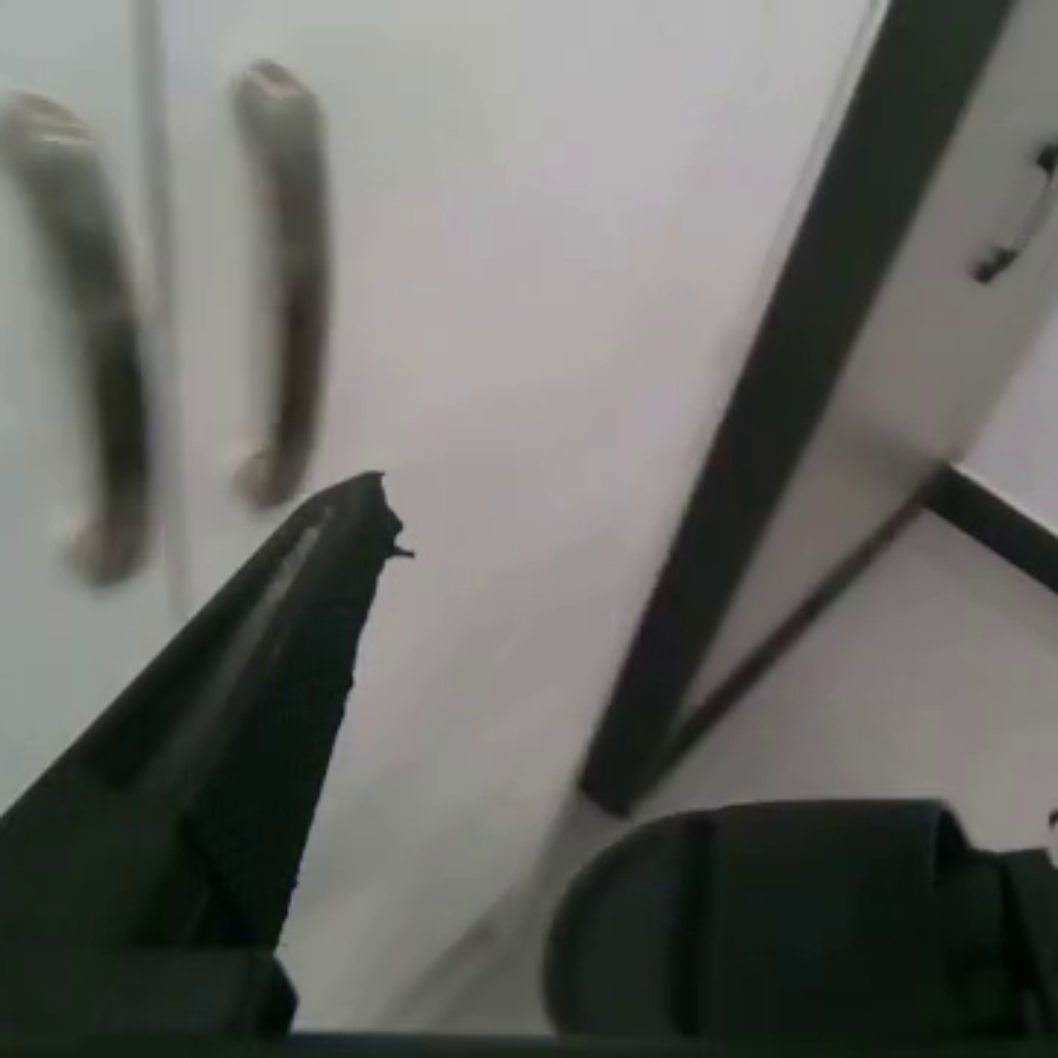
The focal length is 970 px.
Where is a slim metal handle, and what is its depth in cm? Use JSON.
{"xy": [39, 133], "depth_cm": 17.1}
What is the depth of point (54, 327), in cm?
18.7
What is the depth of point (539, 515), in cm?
39.7
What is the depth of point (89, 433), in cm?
19.9
